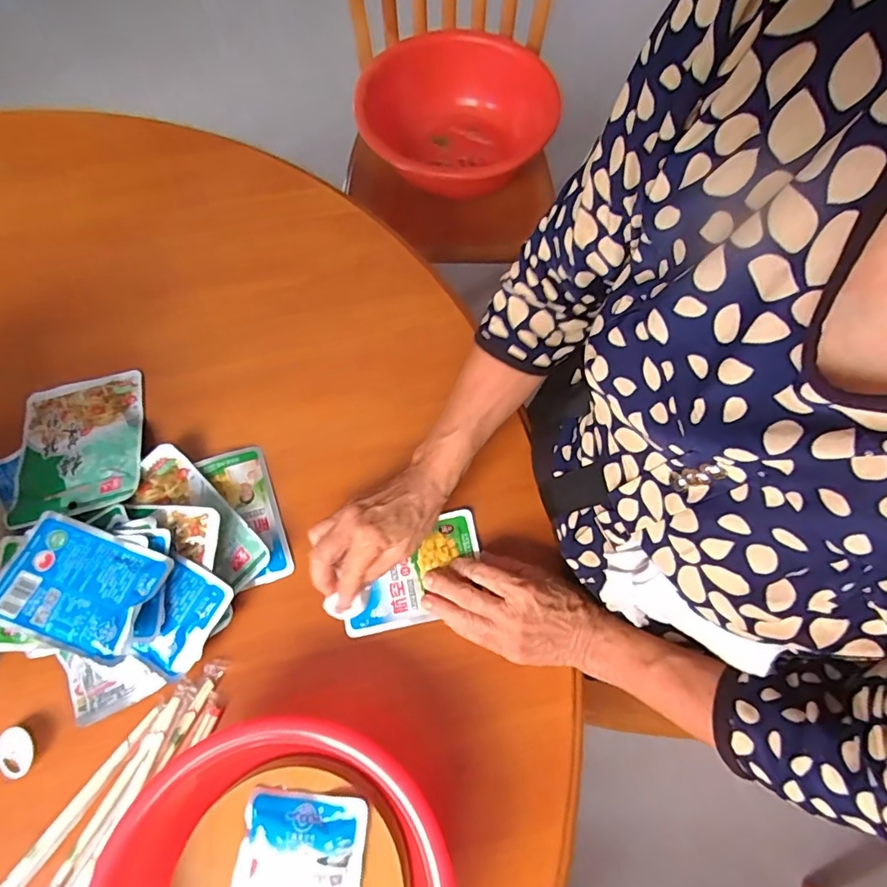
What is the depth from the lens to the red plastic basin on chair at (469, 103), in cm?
97.5
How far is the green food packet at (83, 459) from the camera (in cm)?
48.0
